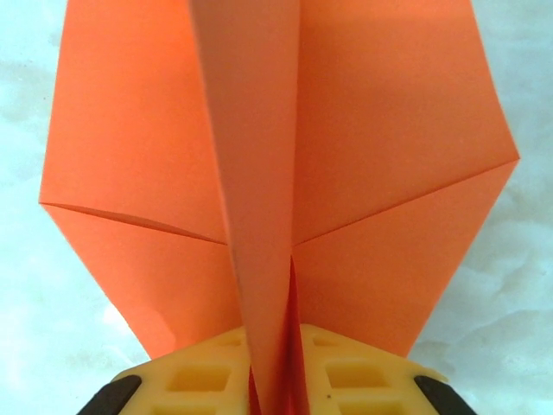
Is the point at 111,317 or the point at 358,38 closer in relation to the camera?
the point at 358,38

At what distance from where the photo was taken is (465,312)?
0.091m

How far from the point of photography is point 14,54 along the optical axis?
84 millimetres

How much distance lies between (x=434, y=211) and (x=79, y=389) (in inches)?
4.45

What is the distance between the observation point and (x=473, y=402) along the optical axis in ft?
0.312

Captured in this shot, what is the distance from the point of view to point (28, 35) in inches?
3.28

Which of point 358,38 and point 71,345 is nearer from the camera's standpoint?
point 358,38

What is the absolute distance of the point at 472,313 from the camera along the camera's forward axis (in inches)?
3.57

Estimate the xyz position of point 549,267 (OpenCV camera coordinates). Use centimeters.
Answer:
(7.1, 1.5, 8.7)

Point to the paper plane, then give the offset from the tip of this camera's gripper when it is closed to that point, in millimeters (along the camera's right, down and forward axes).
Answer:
(389,130), offset (26, -54, -14)

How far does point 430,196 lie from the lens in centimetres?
8.2

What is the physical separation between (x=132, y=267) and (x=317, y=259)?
0.158 ft

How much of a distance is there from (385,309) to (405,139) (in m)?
0.043

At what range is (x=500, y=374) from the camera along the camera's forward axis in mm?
93

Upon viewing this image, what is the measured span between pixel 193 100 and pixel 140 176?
0.076 ft

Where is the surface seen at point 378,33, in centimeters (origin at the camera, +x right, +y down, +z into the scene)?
(2.3, -4.0, 7.5)

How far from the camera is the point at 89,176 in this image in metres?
0.086

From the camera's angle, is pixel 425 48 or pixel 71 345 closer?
pixel 425 48
